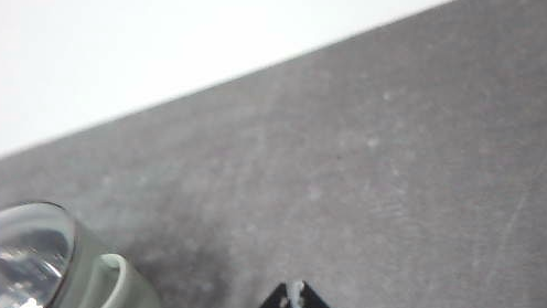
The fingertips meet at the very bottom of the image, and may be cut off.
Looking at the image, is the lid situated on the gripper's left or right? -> With the gripper as reference, the lid sits to the left.
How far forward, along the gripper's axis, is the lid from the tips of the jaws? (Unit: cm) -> The along-axis distance from the fingertips to the lid works out to 28.7 centimetres.
